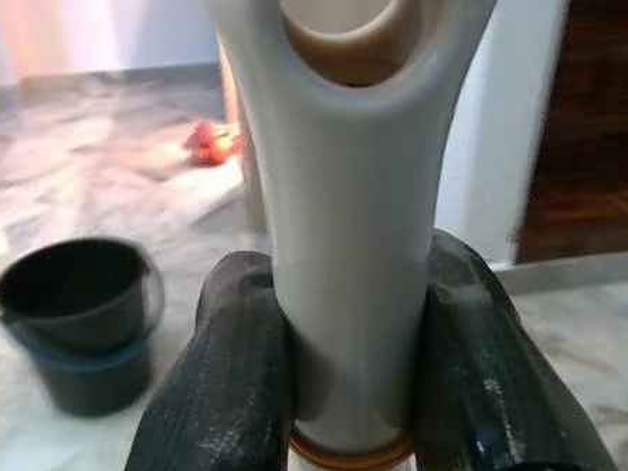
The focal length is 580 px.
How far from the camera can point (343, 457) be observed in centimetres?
8.6

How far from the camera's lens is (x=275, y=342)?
0.071 metres

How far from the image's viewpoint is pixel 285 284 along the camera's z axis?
0.075 meters

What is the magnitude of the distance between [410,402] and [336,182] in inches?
1.63

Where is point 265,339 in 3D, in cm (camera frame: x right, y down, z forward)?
(-0.6, 1.3, 7.1)

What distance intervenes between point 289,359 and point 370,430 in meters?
0.021

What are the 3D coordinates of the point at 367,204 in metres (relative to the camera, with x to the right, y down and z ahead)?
(0.006, -0.003, 0.065)

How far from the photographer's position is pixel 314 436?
86 millimetres

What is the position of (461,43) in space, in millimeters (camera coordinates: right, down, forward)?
(17, -22, 67)

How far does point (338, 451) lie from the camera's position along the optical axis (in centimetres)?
8.6

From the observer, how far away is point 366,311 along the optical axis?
0.072 m

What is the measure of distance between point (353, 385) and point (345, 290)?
16 mm

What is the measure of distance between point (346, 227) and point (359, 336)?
16mm

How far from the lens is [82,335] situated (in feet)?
3.094

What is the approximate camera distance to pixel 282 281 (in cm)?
7.6

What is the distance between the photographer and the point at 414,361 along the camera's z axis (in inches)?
3.20

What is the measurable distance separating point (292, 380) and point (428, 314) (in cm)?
2.0
